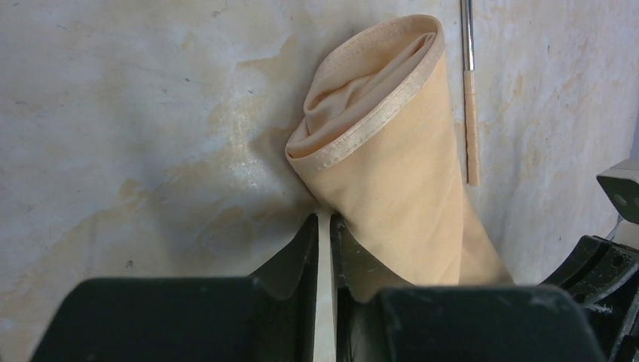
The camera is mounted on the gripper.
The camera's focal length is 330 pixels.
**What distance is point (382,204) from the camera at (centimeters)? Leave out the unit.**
14.5

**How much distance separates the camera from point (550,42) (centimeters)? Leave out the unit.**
27.4

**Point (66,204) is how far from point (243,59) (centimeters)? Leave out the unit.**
7.4

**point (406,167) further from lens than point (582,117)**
no

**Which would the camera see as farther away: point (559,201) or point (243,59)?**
point (559,201)

